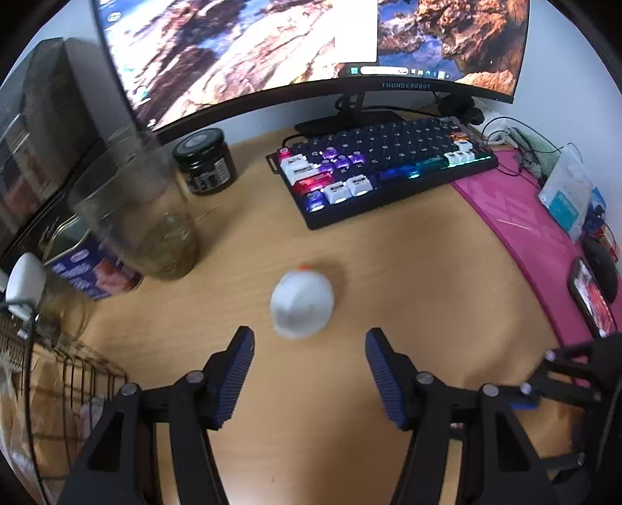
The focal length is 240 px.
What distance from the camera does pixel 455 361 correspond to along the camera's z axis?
5.72 inches

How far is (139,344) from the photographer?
170 mm

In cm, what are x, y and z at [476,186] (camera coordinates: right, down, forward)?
(21.5, -10.1, 23.8)

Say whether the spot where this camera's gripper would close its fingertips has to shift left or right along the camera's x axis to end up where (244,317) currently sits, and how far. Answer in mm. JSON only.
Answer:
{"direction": "left", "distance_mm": 49}

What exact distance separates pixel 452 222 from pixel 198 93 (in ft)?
0.888

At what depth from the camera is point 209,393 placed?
0.069 m

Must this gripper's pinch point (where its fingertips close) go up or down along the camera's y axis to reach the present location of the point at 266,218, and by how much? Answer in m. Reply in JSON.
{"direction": "up", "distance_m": 0.081}

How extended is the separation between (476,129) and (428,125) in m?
0.166

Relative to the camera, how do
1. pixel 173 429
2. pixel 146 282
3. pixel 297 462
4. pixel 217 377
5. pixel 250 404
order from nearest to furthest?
1. pixel 173 429
2. pixel 217 377
3. pixel 297 462
4. pixel 250 404
5. pixel 146 282

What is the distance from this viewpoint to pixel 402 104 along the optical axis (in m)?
0.360

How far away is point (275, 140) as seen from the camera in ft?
1.060

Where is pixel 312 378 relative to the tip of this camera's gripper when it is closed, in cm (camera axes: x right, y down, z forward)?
(0.4, 4.4, 2.1)

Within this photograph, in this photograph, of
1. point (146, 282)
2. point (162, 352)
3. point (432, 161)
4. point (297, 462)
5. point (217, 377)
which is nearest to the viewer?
point (217, 377)

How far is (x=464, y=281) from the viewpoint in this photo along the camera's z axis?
0.586 feet

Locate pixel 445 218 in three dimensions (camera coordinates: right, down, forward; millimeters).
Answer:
(144, -48, 217)

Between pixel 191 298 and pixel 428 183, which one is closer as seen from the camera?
pixel 191 298

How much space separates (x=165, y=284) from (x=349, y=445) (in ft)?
0.688

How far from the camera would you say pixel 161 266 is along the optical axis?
17.9 centimetres

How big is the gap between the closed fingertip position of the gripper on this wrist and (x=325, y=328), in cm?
4.4

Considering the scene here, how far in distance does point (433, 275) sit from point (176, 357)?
0.742 feet

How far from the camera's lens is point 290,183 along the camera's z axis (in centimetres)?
22.6

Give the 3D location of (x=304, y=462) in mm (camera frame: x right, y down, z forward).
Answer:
(-2, 132, 119)

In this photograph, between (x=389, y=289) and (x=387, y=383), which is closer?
(x=387, y=383)

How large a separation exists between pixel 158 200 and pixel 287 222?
0.123m

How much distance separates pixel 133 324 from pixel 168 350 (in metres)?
0.054

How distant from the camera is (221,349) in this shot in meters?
0.167

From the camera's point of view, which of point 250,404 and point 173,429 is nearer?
point 173,429
